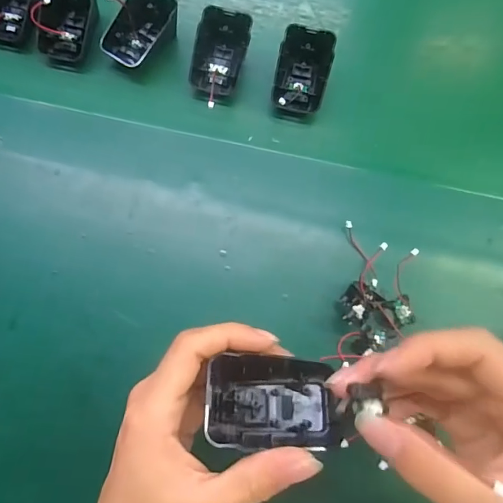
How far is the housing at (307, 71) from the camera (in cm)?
37.9
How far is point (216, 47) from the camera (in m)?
0.36
